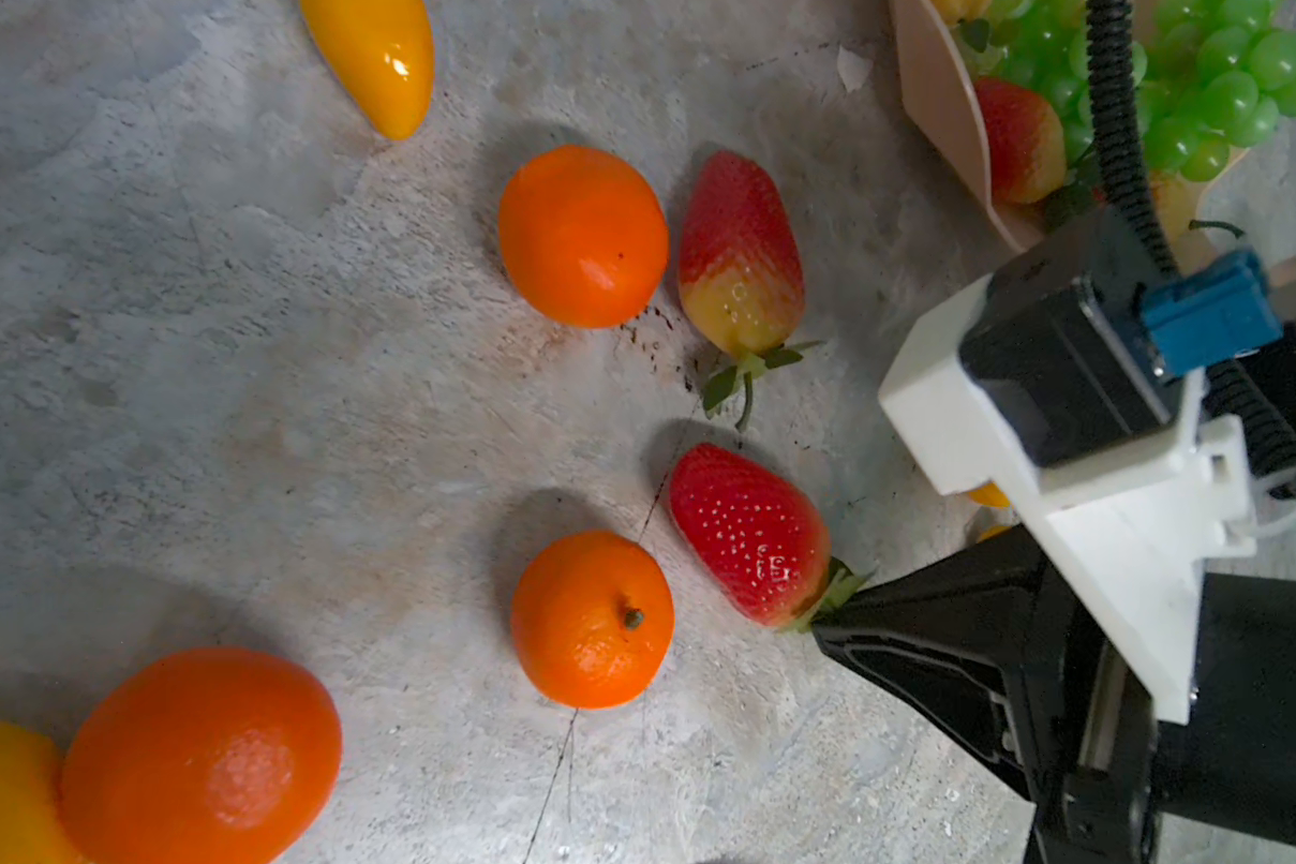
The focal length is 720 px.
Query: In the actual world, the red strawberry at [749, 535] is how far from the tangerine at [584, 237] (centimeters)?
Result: I'd say 9 centimeters.
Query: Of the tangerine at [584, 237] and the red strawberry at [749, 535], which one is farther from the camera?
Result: I'd go with the red strawberry.
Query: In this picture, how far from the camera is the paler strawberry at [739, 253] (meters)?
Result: The depth is 0.20 meters.
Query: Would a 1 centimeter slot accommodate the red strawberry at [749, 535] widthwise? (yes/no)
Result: No.
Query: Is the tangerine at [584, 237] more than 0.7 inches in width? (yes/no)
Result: Yes.
